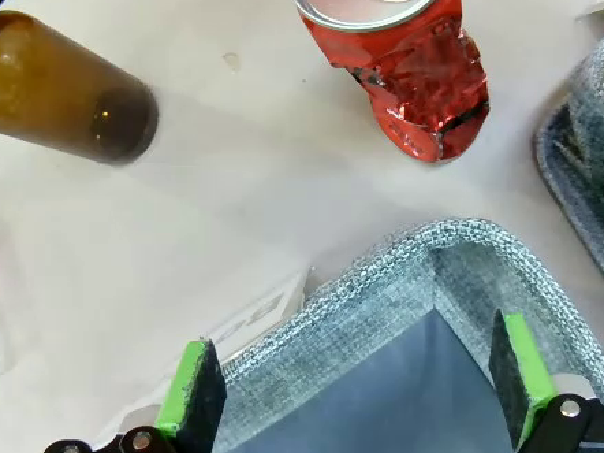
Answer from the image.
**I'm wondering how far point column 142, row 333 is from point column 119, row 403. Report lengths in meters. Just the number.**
0.048

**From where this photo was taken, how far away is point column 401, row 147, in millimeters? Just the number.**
235

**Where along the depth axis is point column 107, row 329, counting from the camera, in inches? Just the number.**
10.7

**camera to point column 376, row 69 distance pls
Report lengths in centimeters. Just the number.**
14.5

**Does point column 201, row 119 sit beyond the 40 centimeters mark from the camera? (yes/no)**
no

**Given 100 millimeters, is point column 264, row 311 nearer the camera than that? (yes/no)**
no

